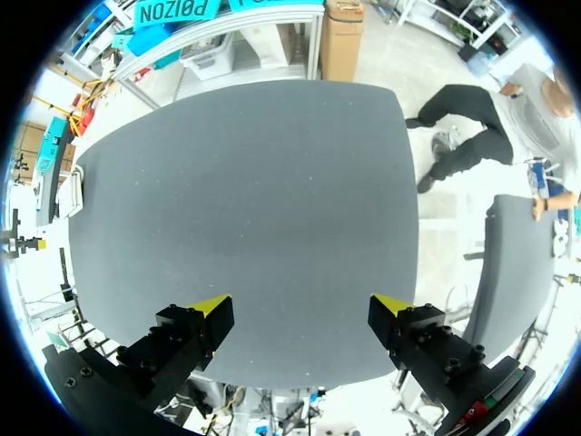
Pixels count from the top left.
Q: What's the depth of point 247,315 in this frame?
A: 13.1 inches
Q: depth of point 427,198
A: 40.1 inches
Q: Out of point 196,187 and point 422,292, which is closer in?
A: point 196,187
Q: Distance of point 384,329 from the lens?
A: 3.3 inches
